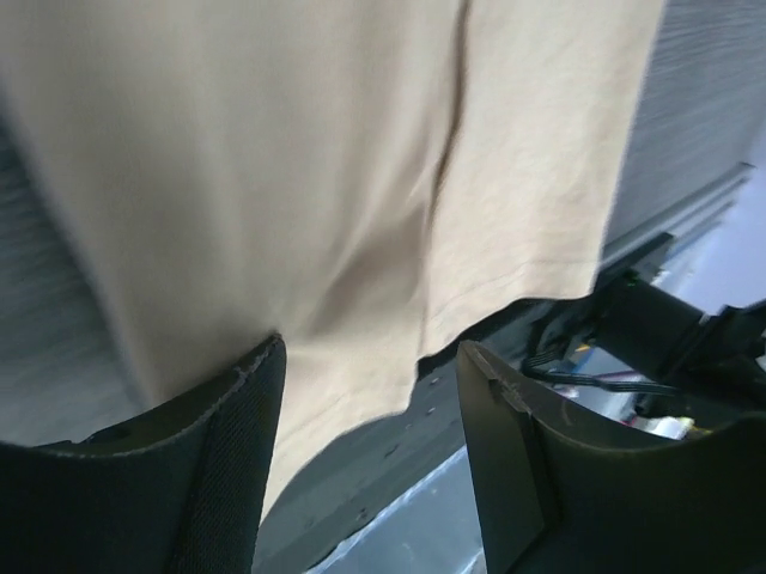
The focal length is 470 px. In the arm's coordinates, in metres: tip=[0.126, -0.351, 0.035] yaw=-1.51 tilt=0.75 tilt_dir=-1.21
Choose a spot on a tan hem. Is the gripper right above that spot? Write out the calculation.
Tan hem: pixel (359, 215)
Spot straight below the gripper: (341, 320)
Gap right in the picture ≈ 0.010 m
Gap up in the picture ≈ 0.035 m
Picture right, in the arm's axes = (cos(yaw), sin(yaw)) = (cos(-1.51), sin(-1.51)) = (0.061, -0.998)
Picture up, in the arm's axes = (-sin(yaw), cos(yaw)) = (0.998, 0.061)
Move = gap right * picture right + gap up * picture up = 0.010 * (0.061, -0.998) + 0.035 * (0.998, 0.061) = (0.036, -0.008) m
Goal = tip + move = (0.126, -0.351) + (0.036, -0.008) = (0.162, -0.359) m
Length of the move = sqrt(0.036^2 + (-0.008)^2) = 0.037 m
Lined up (within 0.02 m)? 0.037 >= 0.02, so no
